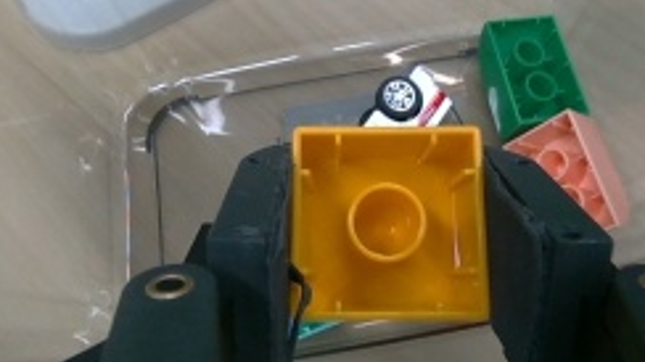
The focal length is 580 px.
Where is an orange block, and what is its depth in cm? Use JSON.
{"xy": [416, 165], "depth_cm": 9.9}
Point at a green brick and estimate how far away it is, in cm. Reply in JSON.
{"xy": [532, 83], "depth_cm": 23.9}
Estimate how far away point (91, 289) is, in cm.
23.7
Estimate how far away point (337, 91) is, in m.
0.27
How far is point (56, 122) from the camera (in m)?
0.27
